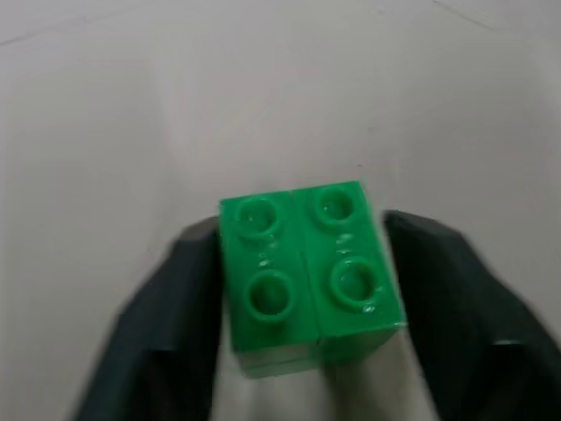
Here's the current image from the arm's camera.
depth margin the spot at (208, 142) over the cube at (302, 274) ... 2.0 in
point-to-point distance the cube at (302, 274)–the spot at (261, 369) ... 1.1 in
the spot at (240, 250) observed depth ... 3.3 in
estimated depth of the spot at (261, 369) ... 3.6 in
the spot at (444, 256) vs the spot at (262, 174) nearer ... The spot at (444, 256)
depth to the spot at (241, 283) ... 3.2 in
